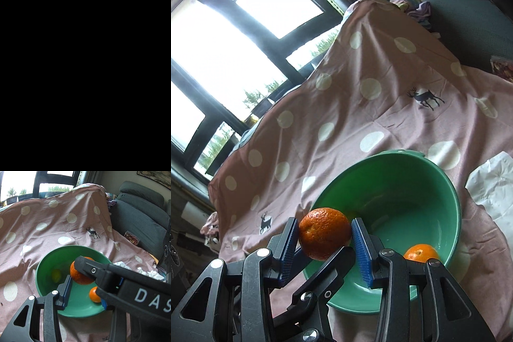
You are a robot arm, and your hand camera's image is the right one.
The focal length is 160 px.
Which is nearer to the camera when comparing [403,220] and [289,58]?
[403,220]

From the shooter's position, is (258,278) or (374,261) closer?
(258,278)

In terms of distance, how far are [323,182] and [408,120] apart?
25.9 cm

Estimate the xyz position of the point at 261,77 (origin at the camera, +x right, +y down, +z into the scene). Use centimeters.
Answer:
(-60.3, -74.5, 99.5)

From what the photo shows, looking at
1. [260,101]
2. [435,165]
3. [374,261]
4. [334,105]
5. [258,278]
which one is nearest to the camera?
[258,278]

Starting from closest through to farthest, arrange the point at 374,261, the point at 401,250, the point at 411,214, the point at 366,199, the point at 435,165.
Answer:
1. the point at 374,261
2. the point at 435,165
3. the point at 401,250
4. the point at 411,214
5. the point at 366,199

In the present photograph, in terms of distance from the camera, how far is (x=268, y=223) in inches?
17.04

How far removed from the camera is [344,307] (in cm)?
11.8

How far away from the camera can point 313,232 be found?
0.11 meters

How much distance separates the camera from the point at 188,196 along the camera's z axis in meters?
0.86

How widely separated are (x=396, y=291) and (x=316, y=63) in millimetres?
1384

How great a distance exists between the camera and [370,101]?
1.466ft

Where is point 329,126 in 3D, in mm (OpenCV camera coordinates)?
(-39, -140, 499)

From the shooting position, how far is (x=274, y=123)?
0.56 m

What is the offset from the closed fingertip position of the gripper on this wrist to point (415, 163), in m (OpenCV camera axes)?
(0.106, -0.054, 0.065)

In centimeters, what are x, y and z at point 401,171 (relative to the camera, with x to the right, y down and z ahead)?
(8.5, -0.1, 21.9)

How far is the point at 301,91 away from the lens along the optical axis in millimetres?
546

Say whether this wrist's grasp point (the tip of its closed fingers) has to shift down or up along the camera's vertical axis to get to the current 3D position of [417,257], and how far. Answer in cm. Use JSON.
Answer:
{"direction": "down", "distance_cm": 4.6}

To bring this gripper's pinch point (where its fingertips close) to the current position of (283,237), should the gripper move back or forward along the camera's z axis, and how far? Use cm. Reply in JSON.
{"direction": "back", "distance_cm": 3.9}

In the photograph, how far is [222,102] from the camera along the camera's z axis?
3.025 feet

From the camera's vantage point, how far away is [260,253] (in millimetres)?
69

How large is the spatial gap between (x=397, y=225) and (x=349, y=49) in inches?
21.61

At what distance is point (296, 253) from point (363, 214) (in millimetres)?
161

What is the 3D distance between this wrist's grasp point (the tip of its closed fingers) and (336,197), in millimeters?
131

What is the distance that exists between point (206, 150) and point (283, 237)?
4.942ft

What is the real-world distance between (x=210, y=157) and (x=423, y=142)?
1557 mm

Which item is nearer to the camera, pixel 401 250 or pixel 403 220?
pixel 401 250
